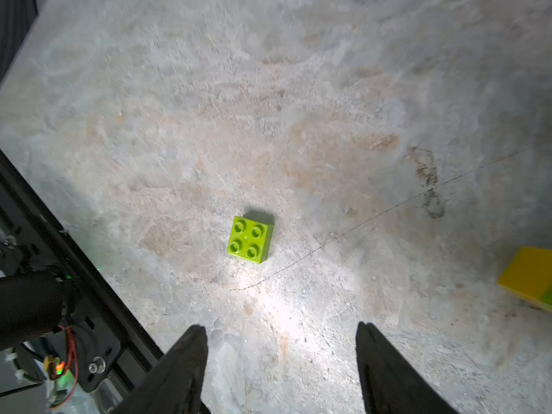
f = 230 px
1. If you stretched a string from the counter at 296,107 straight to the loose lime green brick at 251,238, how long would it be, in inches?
About 4.6 inches.
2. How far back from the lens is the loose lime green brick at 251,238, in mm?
Looks like 199 millimetres.
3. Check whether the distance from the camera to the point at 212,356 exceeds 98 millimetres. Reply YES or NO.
YES
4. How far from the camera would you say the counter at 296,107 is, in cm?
Maybe 21.0 centimetres.
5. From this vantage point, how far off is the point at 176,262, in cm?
I'd say 23.5 centimetres.
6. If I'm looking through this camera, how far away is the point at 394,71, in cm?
Estimated at 19.2 centimetres.
